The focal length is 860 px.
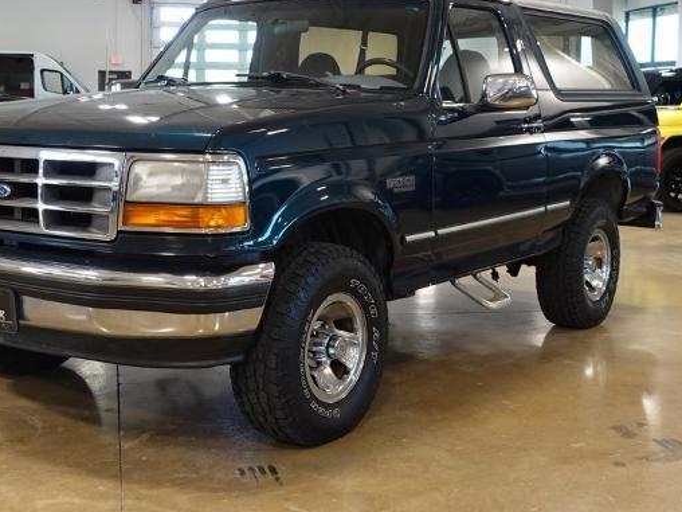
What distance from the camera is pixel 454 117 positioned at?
3778 mm

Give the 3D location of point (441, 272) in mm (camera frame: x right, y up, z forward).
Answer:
(456, -68, 3960)

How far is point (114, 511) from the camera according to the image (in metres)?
2.89

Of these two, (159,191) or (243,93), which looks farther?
(243,93)

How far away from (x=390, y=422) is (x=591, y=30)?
2930 mm

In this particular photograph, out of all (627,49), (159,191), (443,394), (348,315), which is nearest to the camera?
(159,191)

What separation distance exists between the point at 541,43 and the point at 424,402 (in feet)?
6.83

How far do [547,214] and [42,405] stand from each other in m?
2.66

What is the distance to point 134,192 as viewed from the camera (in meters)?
2.83

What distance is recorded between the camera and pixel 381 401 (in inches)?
156

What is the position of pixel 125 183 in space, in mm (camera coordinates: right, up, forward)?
(-720, 244, 2829)

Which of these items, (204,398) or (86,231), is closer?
(86,231)

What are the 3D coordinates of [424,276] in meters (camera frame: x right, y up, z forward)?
(0.37, -0.08, 3.85)

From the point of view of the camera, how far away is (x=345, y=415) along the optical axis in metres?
3.44

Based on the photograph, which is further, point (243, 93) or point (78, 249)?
point (243, 93)

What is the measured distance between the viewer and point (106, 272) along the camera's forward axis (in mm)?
2832

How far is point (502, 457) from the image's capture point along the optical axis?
134 inches

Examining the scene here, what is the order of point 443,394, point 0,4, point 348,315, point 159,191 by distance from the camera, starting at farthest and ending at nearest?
point 0,4 → point 443,394 → point 348,315 → point 159,191

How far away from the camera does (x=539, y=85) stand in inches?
176

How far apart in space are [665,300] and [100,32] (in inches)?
927

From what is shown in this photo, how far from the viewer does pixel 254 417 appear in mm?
3239

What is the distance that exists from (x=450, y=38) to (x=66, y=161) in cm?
189

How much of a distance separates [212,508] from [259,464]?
14.5 inches
